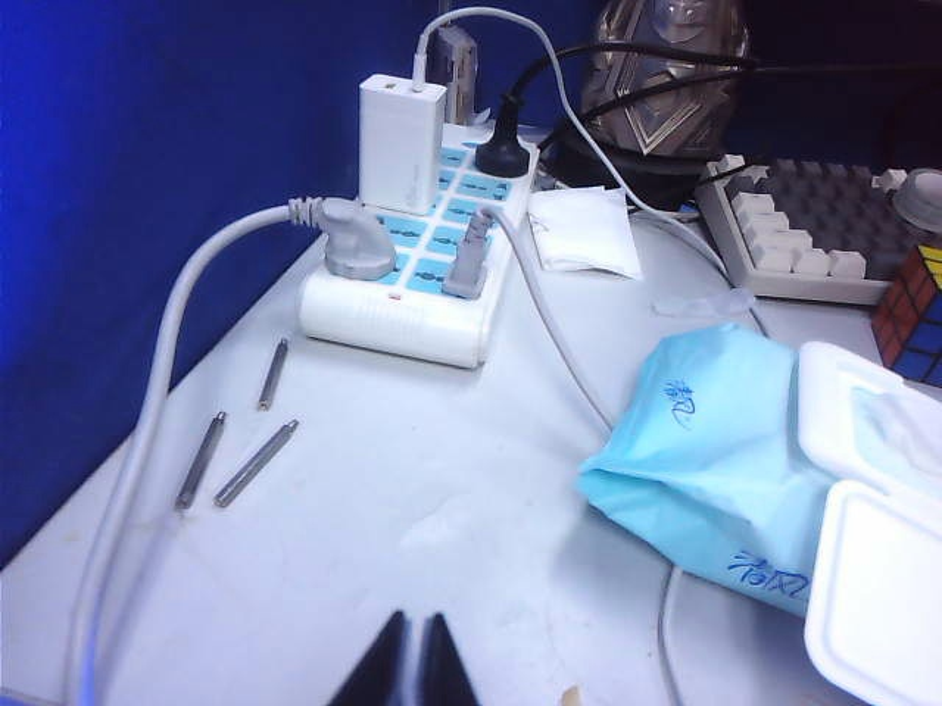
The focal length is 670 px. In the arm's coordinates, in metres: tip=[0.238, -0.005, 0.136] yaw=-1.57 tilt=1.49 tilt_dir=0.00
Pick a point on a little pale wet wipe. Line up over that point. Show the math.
Little pale wet wipe: pixel (901, 418)
Where the gripper would land: below the image
Gap right in the image ≈ 0.175 m
Gap up in the image ≈ 0.147 m
Image right, in the arm's axes = (cos(yaw), sin(yaw)) = (cos(-1.57), sin(-1.57)) = (0.001, -1.000)
Image up, in the arm's axes = (-sin(yaw), cos(yaw)) = (1.000, 0.001)
Move = gap right × image right + gap up × image up = 0.175 × (0.001, -1.000) + 0.147 × (1.000, 0.001) = (0.147, -0.175) m
Goal = tip + move = (0.238, -0.005) + (0.147, -0.175) = (0.385, -0.180) m
Distance to move = √(0.147² + (-0.175)²) = 0.229 m
Lined up to begin with (within 0.02 m)? 0.229 ≥ 0.02, so no
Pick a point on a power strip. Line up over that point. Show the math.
Power strip: pixel (418, 272)
Where the gripper would land: below the image
Gap right in the image ≈ -0.022 m
Gap up in the image ≈ 0.258 m
Image right, in the arm's axes = (cos(yaw), sin(yaw)) = (cos(-1.57), sin(-1.57)) = (0.001, -1.000)
Image up, in the arm's axes = (-sin(yaw), cos(yaw)) = (1.000, 0.001)
Move = gap right × image right + gap up × image up = -0.022 × (0.001, -1.000) + 0.258 × (1.000, 0.001) = (0.258, 0.022) m
Goal = tip + move = (0.238, -0.005) + (0.258, 0.022) = (0.496, 0.017) m
Distance to move = √(0.258² + 0.022²) = 0.259 m
Lined up to begin with (within 0.02 m)? 0.259 ≥ 0.02, so no
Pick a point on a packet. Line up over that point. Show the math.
Packet: pixel (707, 471)
Where the gripper would land: below the image
Gap right in the image ≈ 0.092 m
Gap up in the image ≈ 0.115 m
Image right, in the arm's axes = (cos(yaw), sin(yaw)) = (cos(-1.57), sin(-1.57)) = (0.001, -1.000)
Image up, in the arm's axes = (-sin(yaw), cos(yaw)) = (1.000, 0.001)
Move = gap right × image right + gap up × image up = 0.092 × (0.001, -1.000) + 0.115 × (1.000, 0.001) = (0.115, -0.092) m
Goal = tip + move = (0.238, -0.005) + (0.115, -0.092) = (0.353, -0.097) m
Distance to move = √(0.115² + (-0.092)²) = 0.147 m
Lined up to begin with (within 0.02 m)? 0.147 ≥ 0.02, so no
